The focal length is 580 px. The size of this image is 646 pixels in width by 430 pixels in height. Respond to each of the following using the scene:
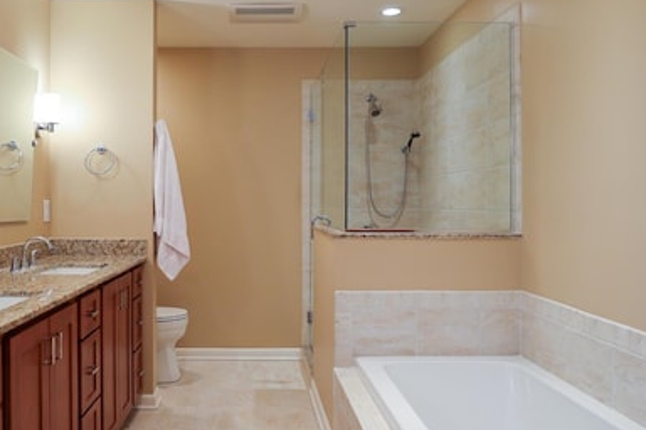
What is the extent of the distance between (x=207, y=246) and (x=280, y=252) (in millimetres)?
561

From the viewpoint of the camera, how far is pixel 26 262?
2.72m

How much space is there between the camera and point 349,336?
8.88ft

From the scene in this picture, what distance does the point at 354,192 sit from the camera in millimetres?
3426

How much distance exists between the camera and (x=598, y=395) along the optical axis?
2.22 meters

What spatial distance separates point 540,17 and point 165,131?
2.07m

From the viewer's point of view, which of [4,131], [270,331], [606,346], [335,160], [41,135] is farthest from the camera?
[270,331]

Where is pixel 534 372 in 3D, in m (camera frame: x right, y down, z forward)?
(0.87, 0.66, 2.56)

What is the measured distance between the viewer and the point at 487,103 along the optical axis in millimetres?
3194

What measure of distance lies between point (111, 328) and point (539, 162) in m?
2.03

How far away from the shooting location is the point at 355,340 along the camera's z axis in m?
2.71

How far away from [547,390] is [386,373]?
0.61 metres

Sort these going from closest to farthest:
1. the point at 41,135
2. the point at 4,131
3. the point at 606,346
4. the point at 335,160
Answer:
1. the point at 606,346
2. the point at 4,131
3. the point at 41,135
4. the point at 335,160

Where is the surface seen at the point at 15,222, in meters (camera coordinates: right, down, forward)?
(-1.55, 0.04, 2.74)

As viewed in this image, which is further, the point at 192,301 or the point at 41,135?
the point at 192,301

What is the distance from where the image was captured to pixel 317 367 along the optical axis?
137 inches

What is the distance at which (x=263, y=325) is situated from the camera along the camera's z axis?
14.6 ft

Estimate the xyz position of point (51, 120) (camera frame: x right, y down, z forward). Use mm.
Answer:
(-1478, -520, 3000)

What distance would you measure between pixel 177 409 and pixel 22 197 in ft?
4.95

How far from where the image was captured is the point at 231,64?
4414 millimetres

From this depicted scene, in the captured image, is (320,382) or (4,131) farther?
(320,382)

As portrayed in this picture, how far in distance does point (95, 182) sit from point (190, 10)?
1.22 meters

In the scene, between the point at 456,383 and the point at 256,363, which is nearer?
the point at 456,383
